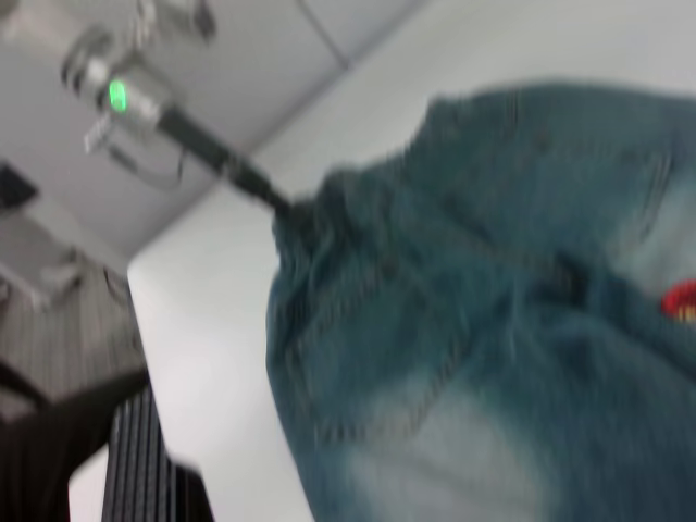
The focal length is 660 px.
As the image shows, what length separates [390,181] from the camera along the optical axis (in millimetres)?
579

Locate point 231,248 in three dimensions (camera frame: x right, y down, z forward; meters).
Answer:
(-0.138, -0.016, 0.734)

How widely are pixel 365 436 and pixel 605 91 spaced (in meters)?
0.311

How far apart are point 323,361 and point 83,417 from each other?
2.411 feet

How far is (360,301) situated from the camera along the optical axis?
1.619ft

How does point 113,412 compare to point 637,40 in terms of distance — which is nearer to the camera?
point 637,40

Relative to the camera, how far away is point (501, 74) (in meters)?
0.640

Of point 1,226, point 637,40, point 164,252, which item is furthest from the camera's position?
point 1,226

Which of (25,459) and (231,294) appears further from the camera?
(25,459)

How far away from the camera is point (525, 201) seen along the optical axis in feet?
1.575

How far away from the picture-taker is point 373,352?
1.496 feet

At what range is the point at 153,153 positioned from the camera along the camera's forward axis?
87.6 cm

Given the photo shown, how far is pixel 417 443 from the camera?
1.246 ft

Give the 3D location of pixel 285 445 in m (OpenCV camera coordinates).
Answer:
(-0.048, 0.125, 0.451)

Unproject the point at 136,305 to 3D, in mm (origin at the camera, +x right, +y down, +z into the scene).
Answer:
(-258, 50, 780)

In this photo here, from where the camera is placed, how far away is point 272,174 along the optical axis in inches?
32.02

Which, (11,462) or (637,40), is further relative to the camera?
(11,462)

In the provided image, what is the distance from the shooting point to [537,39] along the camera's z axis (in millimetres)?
644

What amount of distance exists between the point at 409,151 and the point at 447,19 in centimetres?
28.8

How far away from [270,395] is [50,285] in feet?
12.009

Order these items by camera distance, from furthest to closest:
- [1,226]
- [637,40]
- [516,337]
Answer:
[1,226] > [637,40] > [516,337]

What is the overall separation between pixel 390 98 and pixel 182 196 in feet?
1.113

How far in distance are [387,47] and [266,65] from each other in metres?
0.160
